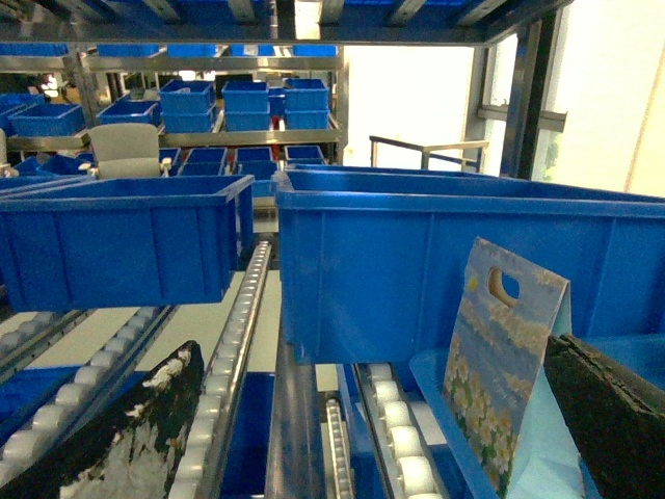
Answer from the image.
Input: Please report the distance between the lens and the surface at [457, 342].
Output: 35.6 cm
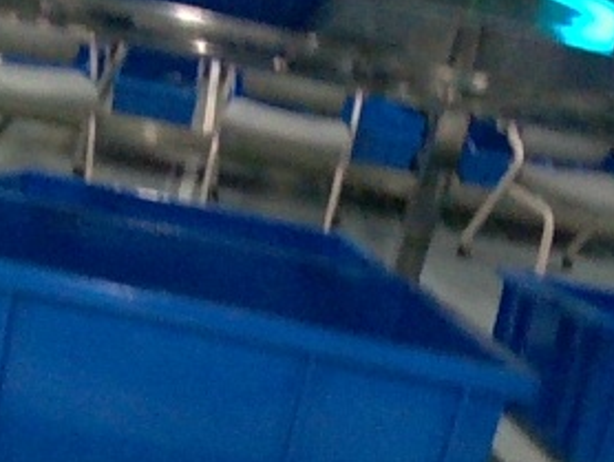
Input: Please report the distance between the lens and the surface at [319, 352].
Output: 54.5 cm
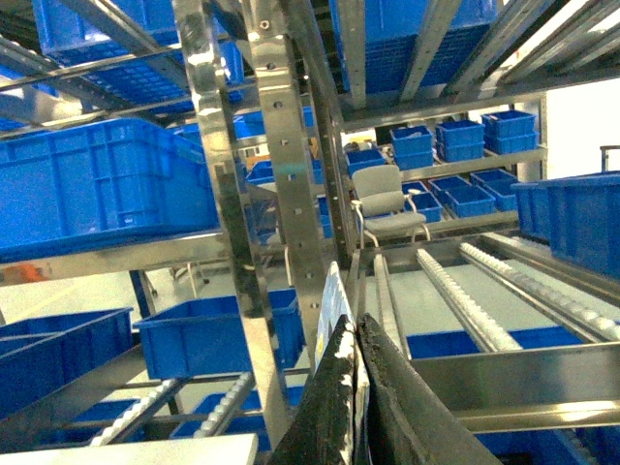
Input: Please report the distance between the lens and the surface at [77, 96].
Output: 90.9 cm
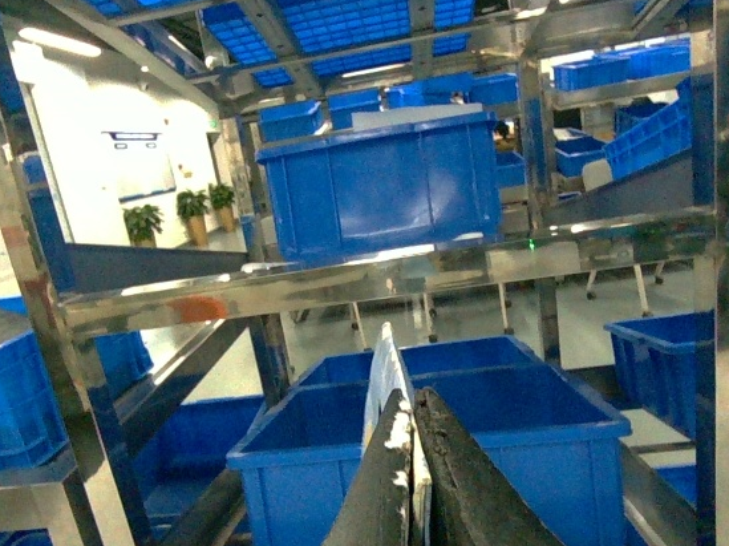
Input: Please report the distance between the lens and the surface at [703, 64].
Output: 44.3 cm
